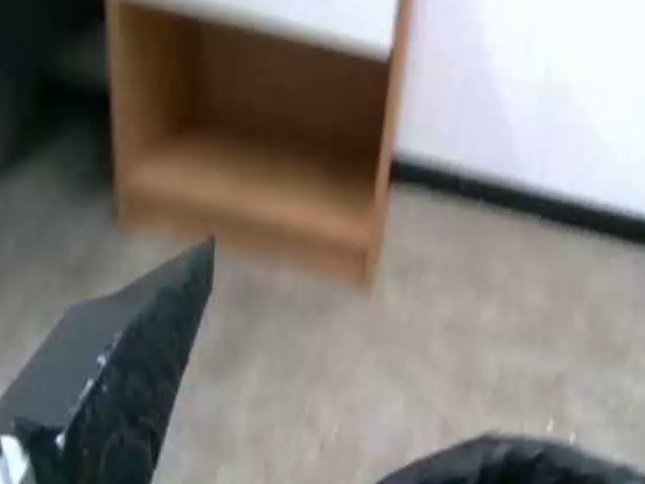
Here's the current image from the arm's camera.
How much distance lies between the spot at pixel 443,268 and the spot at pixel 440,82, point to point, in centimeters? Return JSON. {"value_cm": 28.7}
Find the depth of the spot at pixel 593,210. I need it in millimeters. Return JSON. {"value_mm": 1083}
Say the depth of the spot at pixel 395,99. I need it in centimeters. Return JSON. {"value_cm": 77.1}
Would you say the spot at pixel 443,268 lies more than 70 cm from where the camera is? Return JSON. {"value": true}
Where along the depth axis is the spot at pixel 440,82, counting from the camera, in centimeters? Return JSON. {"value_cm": 106.1}
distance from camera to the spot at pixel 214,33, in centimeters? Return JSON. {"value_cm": 108.2}
